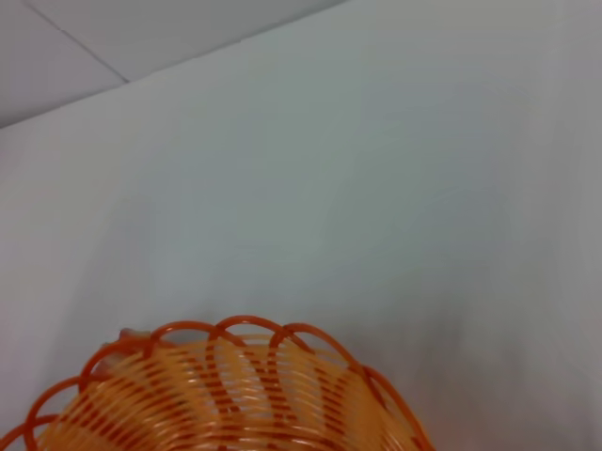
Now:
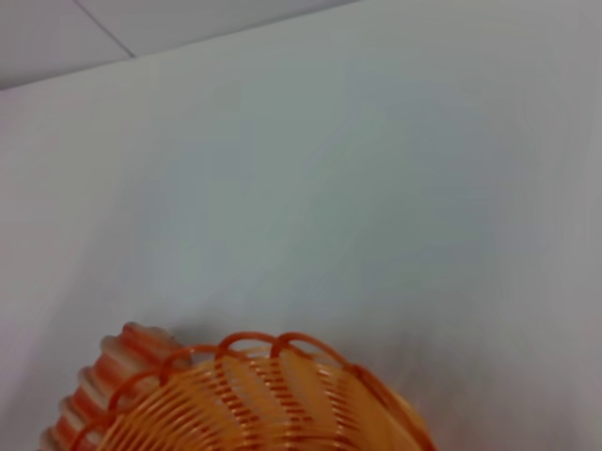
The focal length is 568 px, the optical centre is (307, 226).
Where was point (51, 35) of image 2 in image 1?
[50, 68]
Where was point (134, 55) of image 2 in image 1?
[129, 81]
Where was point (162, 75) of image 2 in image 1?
[153, 97]
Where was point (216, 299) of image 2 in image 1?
[204, 300]
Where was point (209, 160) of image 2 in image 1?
[196, 172]
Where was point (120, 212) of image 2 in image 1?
[119, 228]
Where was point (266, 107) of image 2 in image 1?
[245, 118]
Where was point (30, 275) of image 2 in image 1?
[41, 293]
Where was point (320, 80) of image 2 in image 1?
[292, 89]
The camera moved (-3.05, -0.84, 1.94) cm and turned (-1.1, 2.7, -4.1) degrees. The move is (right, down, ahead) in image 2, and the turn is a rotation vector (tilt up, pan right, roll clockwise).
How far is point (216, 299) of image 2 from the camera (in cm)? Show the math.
Match in image 1: (204, 300)
Lens distortion: small
Corrected for the turn = (204, 300) rotated by (1.1, -2.7, 4.1) degrees = (172, 281)
Shift in x = 172 − 216 = -44 px
Pixels from centre = 172 − 307 = -135 px
Depth = (focal length × move right − pixels from centre × move ahead) ÷ shift = (568 × (-3.05) − (-135) × 1.94) ÷ (-44) = (-1732.4 − (-261.9)) ÷ (-44) = -1470.5 ÷ (-44) = 33.4 cm
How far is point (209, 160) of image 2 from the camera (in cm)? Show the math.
Match in image 1: (196, 172)
Lens distortion: small
Corrected for the turn = (196, 172) rotated by (1.1, -2.7, 4.1) degrees = (172, 152)
Shift in x = 172 − 209 = -37 px
Pixels from centre = 172 − 307 = -135 px
Depth = (focal length × move right − pixels from centre × move ahead) ÷ shift = (568 × (-3.05) − (-135) × 1.94) ÷ (-37) = (-1732.4 − (-261.9)) ÷ (-37) = -1470.5 ÷ (-37) = 39.7 cm
